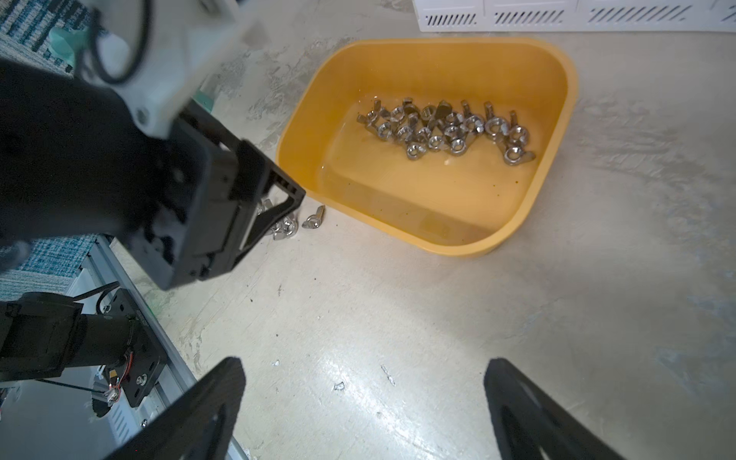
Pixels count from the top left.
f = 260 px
Input: Follow the gripper's pointing line: does it get within 5 centimetres of the wing nuts seen at (438, 132)? Answer yes or no.
Output: no
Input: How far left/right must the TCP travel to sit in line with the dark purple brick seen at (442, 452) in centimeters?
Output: not found
